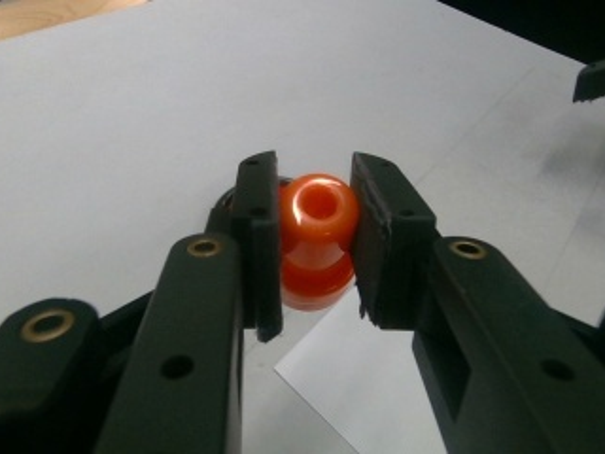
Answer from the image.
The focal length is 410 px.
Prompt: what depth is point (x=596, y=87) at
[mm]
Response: 275 millimeters

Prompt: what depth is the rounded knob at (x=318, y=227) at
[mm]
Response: 100 millimeters

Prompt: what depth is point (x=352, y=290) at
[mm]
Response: 206 millimeters

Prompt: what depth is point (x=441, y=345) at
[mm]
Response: 80 millimeters

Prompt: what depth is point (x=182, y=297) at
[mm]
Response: 63 millimeters

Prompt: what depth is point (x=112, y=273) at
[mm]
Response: 189 millimeters

